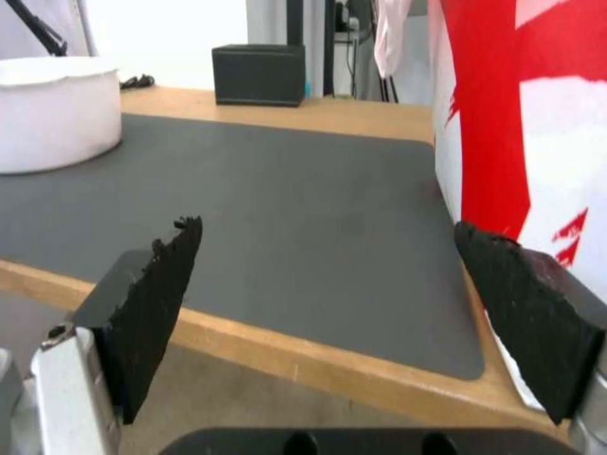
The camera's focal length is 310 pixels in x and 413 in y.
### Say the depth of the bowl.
Roughly 41.2 centimeters

